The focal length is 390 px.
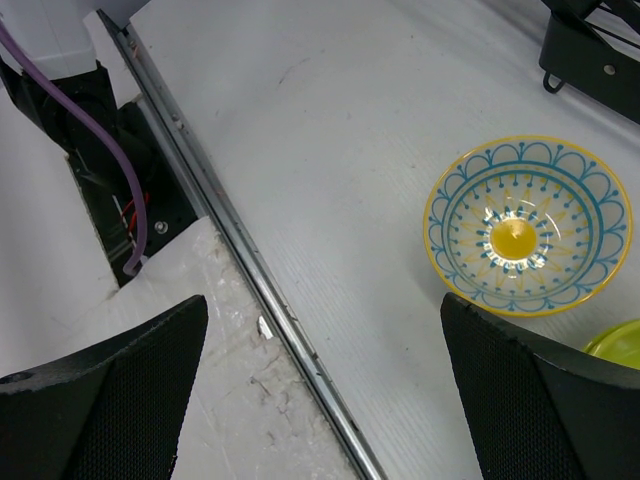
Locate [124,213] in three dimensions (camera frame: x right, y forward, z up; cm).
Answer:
(-22.7, 43.6, 3.7)

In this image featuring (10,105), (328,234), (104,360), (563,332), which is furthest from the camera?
(10,105)

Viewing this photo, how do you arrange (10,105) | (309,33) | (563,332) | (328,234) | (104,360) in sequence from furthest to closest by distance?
(10,105) > (309,33) > (328,234) > (563,332) > (104,360)

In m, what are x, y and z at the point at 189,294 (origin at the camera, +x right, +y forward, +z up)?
(-0.134, 0.381, -0.047)

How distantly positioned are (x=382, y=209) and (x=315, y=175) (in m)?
0.08

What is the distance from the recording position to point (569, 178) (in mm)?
262

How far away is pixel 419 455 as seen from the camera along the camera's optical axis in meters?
0.29

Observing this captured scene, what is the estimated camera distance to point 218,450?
0.33 m

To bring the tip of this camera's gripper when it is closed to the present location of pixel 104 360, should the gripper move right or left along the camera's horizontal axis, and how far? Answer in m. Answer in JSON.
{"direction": "left", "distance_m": 0.047}

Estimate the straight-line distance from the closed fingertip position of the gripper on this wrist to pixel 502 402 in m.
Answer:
0.07

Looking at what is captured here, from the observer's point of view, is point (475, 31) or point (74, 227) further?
point (74, 227)

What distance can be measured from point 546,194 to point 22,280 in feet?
1.81

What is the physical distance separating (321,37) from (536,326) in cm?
35.8

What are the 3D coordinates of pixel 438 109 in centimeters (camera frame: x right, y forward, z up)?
(10.2, 36.1, 12.6)

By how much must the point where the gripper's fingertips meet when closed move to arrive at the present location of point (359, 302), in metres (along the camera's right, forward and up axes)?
(0.028, 0.185, -0.030)

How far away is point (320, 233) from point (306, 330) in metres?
0.09

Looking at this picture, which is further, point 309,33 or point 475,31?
point 309,33

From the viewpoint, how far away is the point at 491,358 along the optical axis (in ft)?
0.34

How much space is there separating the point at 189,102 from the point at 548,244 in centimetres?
40.5

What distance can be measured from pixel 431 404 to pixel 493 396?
21.2cm

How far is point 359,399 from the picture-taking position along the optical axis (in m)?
0.31

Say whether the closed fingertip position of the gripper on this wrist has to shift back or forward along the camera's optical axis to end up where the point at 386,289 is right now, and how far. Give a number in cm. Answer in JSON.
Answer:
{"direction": "forward", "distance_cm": 18.1}

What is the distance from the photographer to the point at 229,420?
335mm

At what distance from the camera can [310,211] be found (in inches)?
14.65

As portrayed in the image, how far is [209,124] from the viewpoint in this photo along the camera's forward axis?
441 mm

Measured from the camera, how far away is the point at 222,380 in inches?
13.64

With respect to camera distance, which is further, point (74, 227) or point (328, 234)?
point (74, 227)
